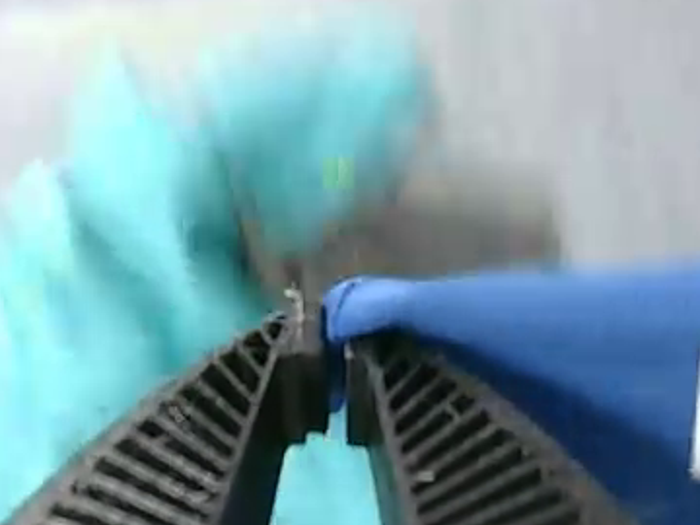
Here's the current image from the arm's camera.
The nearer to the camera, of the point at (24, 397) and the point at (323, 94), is the point at (24, 397).
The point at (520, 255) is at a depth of 12.6 inches.
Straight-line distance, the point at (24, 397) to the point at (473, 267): 6.3 inches.
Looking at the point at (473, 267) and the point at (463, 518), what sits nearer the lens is the point at (463, 518).
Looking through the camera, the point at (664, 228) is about 12.6 inches away.
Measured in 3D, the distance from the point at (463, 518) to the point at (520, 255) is 9.3 inches.
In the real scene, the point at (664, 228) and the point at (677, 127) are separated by 1.9 inches, point to point.
